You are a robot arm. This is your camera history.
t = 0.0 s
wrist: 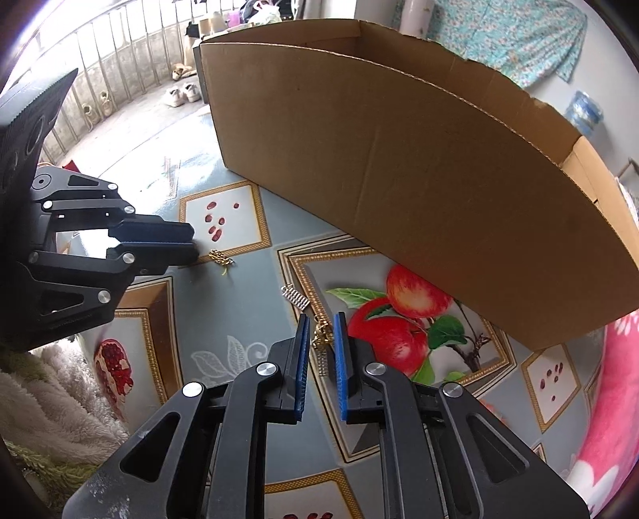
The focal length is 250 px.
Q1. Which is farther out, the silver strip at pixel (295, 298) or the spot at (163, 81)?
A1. The spot at (163, 81).

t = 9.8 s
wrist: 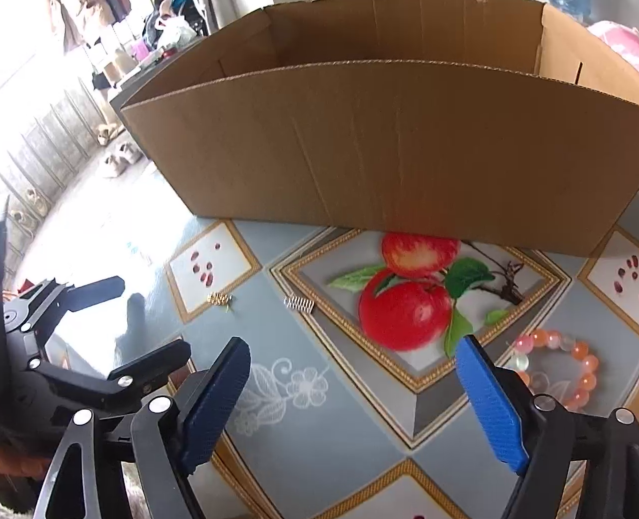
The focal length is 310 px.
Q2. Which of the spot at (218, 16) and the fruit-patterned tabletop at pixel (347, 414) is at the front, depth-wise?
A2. The fruit-patterned tabletop at pixel (347, 414).

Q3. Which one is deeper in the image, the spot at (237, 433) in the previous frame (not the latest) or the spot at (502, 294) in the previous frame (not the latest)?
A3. The spot at (502, 294) in the previous frame (not the latest).

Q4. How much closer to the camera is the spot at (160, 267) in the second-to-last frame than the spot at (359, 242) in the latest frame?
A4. 86 millimeters.

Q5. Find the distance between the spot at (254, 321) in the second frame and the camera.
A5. 234 millimeters.

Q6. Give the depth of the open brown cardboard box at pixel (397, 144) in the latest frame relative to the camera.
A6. 152 millimeters.

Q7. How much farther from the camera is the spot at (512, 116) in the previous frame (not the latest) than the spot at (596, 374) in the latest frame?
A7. 51 millimeters.

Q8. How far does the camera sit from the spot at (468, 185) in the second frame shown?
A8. 162 millimeters.

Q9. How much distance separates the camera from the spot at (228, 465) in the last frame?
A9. 179 millimeters.

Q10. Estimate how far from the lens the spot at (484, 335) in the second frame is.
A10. 182 millimeters.

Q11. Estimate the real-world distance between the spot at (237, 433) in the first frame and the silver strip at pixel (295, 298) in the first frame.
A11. 124 millimeters.

